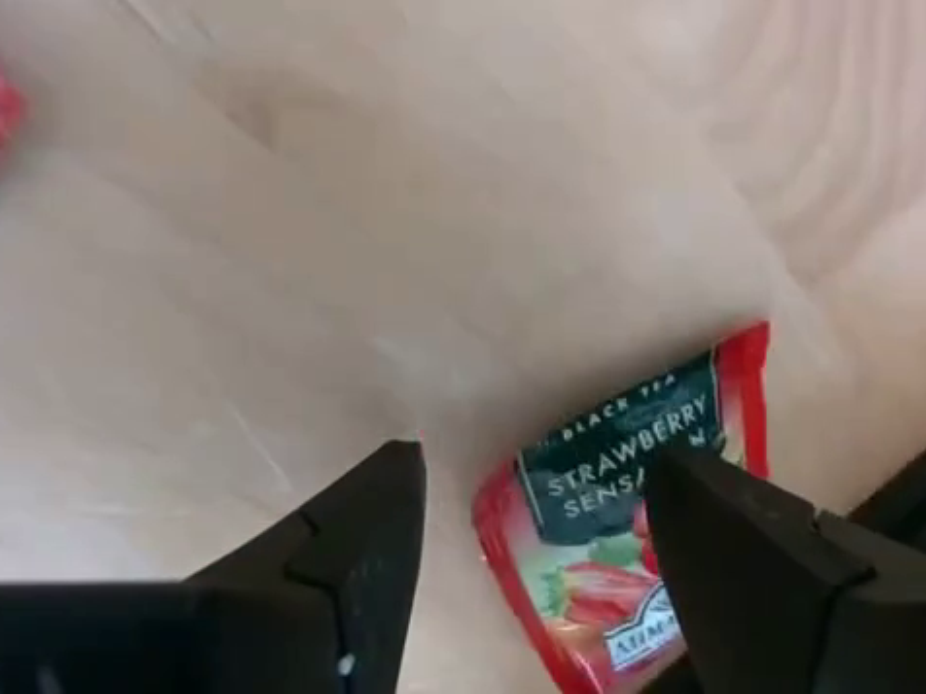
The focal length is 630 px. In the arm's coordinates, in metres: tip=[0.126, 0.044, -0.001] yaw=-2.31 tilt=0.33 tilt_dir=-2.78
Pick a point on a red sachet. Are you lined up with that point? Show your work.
Red sachet: pixel (559, 502)
Spot straight below the gripper: (514, 419)
Gap right in the image ≈ 0.008 m
Gap up in the image ≈ -0.018 m
Image right, in the arm's axes = (cos(yaw), sin(yaw)) = (cos(-2.31), sin(-2.31)) = (-0.674, -0.739)
Image up, in the arm's axes = (-sin(yaw), cos(yaw)) = (0.739, -0.674)
Move = gap right × image right + gap up × image up = 0.008 × (-0.674, -0.739) + (-0.018) × (0.739, -0.674) = (-0.019, 0.006) m
New position = tip + move = (0.126, 0.044) + (-0.019, 0.006) = (0.107, 0.050) m
Distance to move = √((-0.019)² + 0.006²) = 0.01992 m
Lined up (within 0.02 m)? 0.01992 < 0.02, so yes
